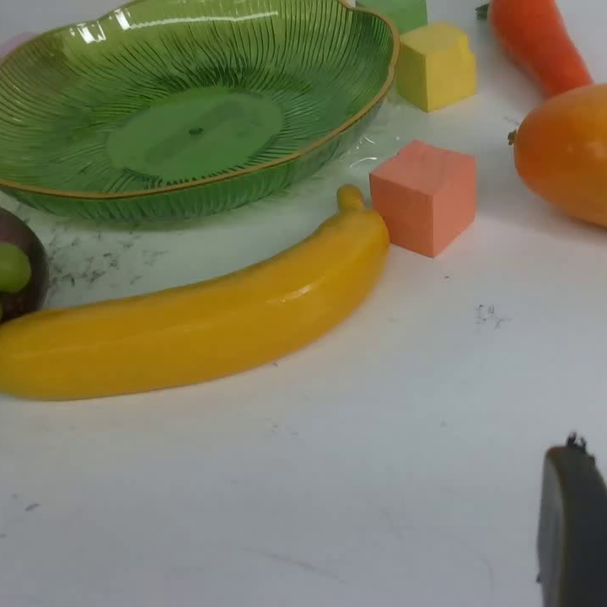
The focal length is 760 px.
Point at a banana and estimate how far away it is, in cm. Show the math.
Pixel: (186, 324)
Opposite edges: (8, 395), (389, 241)
Size in the image = √((389 - 8)² + (395 - 241)²) = 411 px
Physical size ≈ 16.2 cm
Distance = focal length · physical size / size in the image = 760 · 16.2 / 411 = 30.0 cm
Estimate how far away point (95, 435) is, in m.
0.288
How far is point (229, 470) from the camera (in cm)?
26.9
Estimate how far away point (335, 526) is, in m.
0.248
